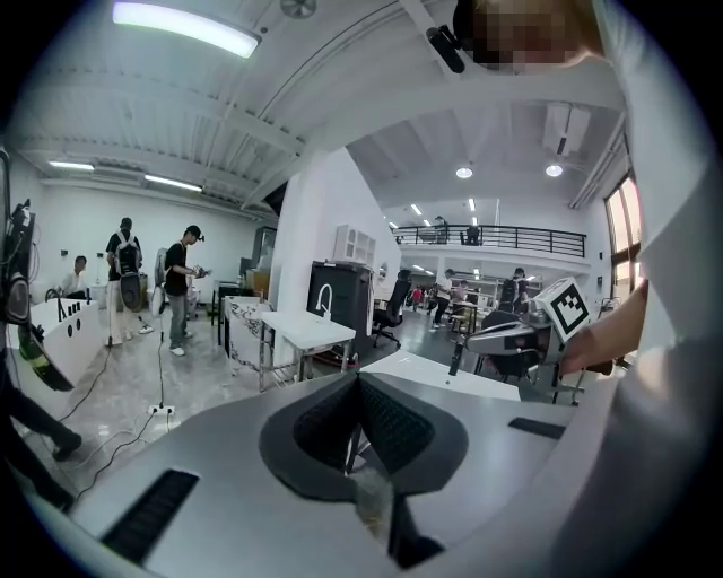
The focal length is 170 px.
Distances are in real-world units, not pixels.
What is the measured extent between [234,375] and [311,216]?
1.901m

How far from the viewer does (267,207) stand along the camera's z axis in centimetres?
362.2

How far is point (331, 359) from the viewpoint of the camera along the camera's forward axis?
160.3 cm

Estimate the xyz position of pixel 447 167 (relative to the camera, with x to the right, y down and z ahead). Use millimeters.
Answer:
(3276, -4434, 5065)

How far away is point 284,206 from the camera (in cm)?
233.7

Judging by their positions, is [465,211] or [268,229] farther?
[465,211]

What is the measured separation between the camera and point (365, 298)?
1799 millimetres

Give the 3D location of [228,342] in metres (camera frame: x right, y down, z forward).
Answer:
(-1.363, 0.577, 1.484)

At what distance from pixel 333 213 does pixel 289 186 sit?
0.954m

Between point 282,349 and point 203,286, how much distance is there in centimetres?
379.4

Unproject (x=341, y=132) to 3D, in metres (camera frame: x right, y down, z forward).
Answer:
(-0.178, -1.623, 1.403)

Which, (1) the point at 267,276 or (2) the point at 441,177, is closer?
(1) the point at 267,276

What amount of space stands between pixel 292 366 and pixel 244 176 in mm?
3621

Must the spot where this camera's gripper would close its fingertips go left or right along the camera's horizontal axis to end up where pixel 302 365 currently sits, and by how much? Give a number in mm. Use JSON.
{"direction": "left", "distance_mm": 345}

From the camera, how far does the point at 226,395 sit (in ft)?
3.807

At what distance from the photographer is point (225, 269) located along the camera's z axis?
152.99 inches

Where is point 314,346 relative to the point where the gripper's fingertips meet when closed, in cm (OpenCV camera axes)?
(-27.4, 29.8, 86.4)

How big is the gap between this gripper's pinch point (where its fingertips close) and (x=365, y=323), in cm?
179.1

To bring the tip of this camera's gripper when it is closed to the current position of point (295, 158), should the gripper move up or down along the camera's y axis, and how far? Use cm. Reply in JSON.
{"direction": "up", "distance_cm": 178.7}

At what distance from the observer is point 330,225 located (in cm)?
303.2

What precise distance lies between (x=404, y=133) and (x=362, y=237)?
3716 millimetres

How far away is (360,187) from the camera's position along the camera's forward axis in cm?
354.7

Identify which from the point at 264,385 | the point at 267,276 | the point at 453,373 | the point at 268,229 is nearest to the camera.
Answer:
the point at 453,373

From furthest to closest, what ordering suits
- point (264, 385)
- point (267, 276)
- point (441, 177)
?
point (441, 177), point (267, 276), point (264, 385)

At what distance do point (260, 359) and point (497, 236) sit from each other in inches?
304.86

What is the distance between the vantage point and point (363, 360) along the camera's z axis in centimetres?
182.9

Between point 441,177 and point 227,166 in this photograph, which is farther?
point 441,177
